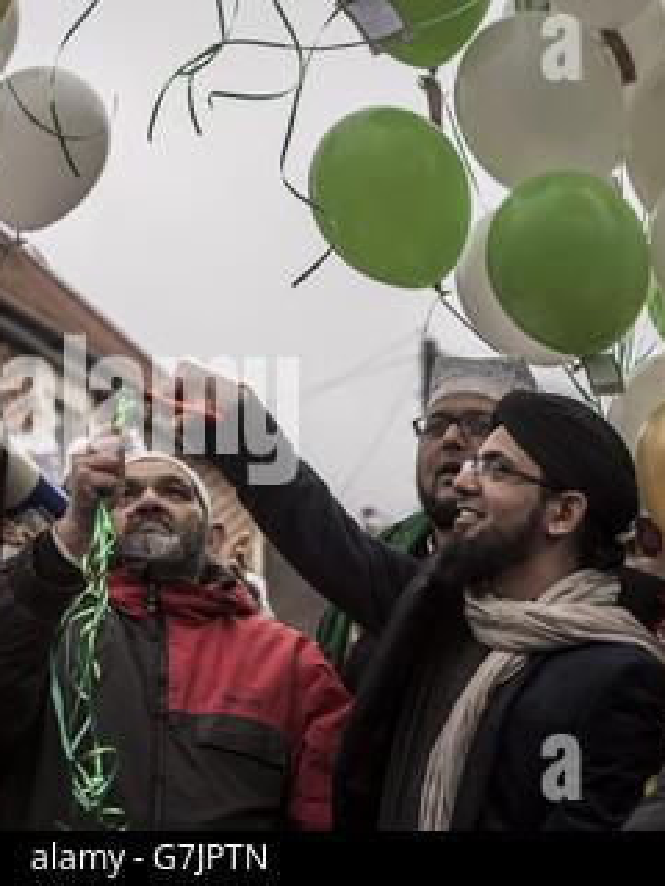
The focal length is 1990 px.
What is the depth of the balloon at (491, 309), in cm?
503.5
